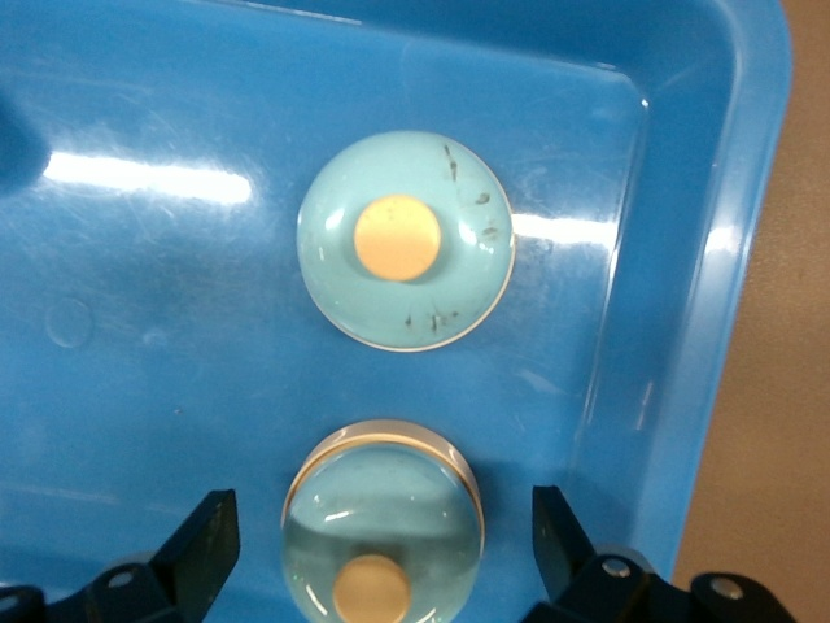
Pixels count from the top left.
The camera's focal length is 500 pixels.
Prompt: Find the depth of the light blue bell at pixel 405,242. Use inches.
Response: 5 inches.

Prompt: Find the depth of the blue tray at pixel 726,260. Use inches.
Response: 5 inches.

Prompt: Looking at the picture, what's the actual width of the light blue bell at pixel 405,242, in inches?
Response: 2 inches.

